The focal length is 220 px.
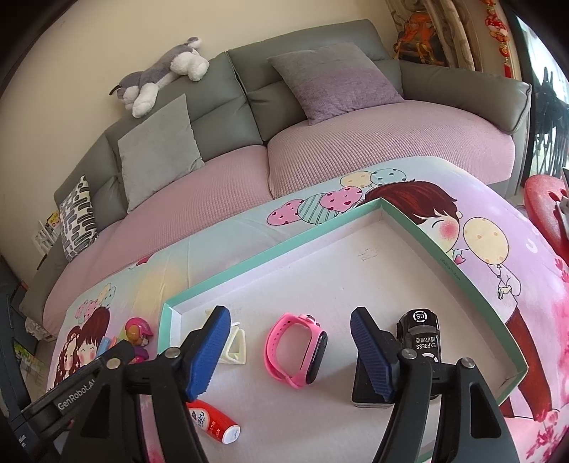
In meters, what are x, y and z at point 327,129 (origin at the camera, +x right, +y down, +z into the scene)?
(0.109, -0.344, 0.544)

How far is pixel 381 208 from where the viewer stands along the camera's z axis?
23.1cm

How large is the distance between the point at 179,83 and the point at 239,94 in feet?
0.998

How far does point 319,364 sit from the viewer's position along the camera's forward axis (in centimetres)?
15.2

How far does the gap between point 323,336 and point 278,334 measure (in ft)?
0.142

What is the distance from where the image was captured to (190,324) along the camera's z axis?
0.773 ft

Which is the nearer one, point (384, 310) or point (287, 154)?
point (384, 310)

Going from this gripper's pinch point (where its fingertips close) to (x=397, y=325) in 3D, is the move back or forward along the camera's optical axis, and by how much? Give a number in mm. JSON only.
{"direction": "forward", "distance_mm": 24}

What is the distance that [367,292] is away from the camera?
0.623 ft

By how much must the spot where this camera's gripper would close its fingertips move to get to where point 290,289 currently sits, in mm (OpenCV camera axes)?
(0, 3, 93)

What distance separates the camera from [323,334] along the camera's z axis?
16.4 cm

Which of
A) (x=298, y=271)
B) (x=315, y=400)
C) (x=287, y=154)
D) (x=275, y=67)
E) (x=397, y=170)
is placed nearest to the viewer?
(x=315, y=400)

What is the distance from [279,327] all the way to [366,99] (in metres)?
0.802

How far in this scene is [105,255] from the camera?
56.0 cm

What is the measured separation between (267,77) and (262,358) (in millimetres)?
1009

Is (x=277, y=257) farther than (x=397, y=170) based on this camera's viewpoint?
No

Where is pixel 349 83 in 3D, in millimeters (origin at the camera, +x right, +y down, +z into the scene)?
(216, -602, 591)

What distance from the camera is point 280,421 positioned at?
13.6 cm

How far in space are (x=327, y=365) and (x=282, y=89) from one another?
93.5 centimetres

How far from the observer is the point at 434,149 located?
1.219ft

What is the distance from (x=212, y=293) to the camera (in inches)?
9.63

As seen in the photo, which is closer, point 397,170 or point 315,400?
point 315,400

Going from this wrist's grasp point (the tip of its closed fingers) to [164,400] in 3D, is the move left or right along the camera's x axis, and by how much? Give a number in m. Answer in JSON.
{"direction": "left", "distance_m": 0.039}

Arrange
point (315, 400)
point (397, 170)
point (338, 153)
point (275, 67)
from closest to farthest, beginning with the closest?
point (315, 400)
point (397, 170)
point (338, 153)
point (275, 67)

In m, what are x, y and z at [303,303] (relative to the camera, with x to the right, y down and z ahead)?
(0.014, 0.050, 0.207)

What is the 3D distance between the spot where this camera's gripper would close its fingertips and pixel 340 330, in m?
0.070

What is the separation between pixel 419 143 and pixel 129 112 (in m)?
1.234
